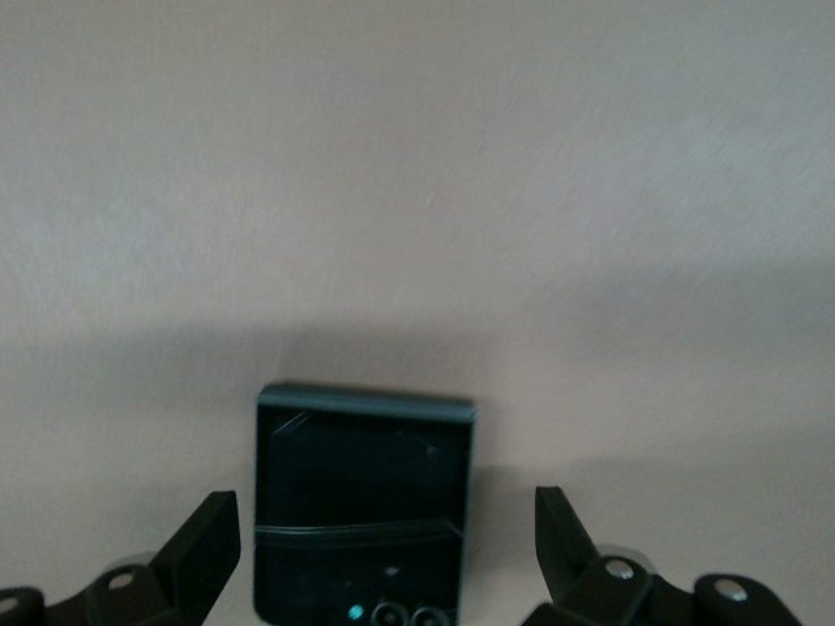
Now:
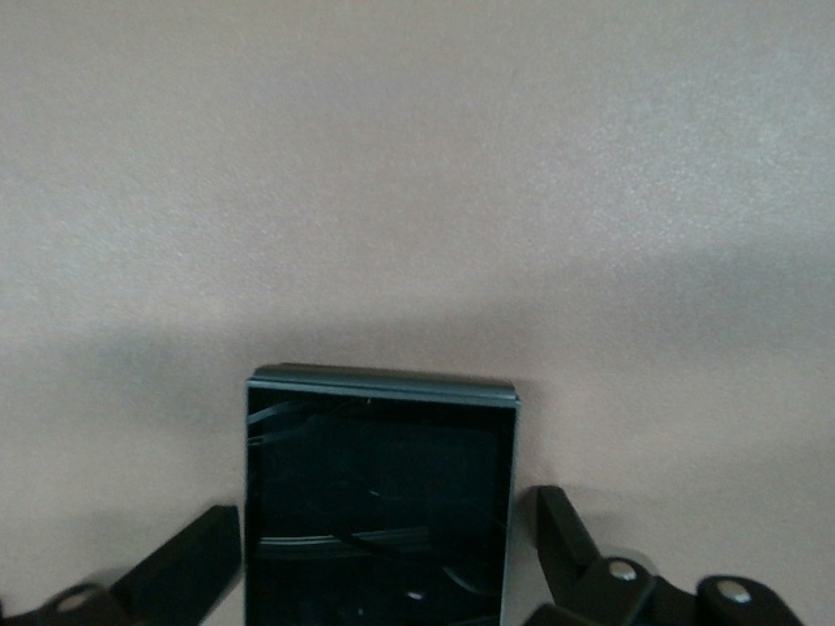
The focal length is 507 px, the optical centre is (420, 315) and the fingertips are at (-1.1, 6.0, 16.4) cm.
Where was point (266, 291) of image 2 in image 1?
[272, 298]
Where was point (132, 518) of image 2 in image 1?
[163, 487]
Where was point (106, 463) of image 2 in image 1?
[140, 440]
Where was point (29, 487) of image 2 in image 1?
[77, 457]
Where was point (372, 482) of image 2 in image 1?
[358, 482]
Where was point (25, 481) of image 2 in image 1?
[73, 452]
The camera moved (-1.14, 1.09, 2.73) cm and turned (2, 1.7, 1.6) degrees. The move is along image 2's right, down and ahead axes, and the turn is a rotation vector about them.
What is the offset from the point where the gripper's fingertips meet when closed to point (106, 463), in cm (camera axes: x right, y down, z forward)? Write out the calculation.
Same point in image 1: (140, 440)
Lens distortion: small
Without the rotation = (140, 440) rotated by (-2, -1.7, -1.6) degrees = (121, 469)
Disparity in x = 121 − 106 = 15 px
Pixels from centre = 121 − 420 = -299 px
Depth = (focal length × move right − pixels from centre × move ahead) ÷ disparity = (507 × (-1.14) − (-299) × 2.73) ÷ 15 = (-577.98 − (-816.27)) ÷ 15 = 238.29 ÷ 15 = 15.9 cm
Right of the camera ≈ -10.0 cm
Down from the camera ≈ 4.7 cm
Offset = (right, down, depth) − fingertips = (-10.0, 4.7, 15.9) − (-1.1, 6.0, 16.4) = (-8.9, -1.3, -0.5) cm
Would closing now pinch that exact spot? no
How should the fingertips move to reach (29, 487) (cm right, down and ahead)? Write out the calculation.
Same point in image 1: (77, 457)
Lens distortion: small
Without the rotation = (77, 457) rotated by (-2, -1.7, -1.6) degrees = (55, 490)
Disparity in x = 55 − 29 = 26 px
Pixels from centre = 55 − 420 = -365 px
Depth = (focal length × move right − pixels from centre × move ahead) ÷ disparity = (507 × (-1.14) − (-365) × 2.73) ÷ 26 = (-577.98 − (-996.45)) ÷ 26 = 418.47 ÷ 26 = 16.1 cm
Right of the camera ≈ -12.6 cm
Down from the camera ≈ 5.5 cm
Offset = (right, down, depth) − fingertips = (-12.6, 5.5, 16.1) − (-1.1, 6.0, 16.4) = (-11.5, -0.5, -0.3) cm
Would closing now pinch that exact spot? no
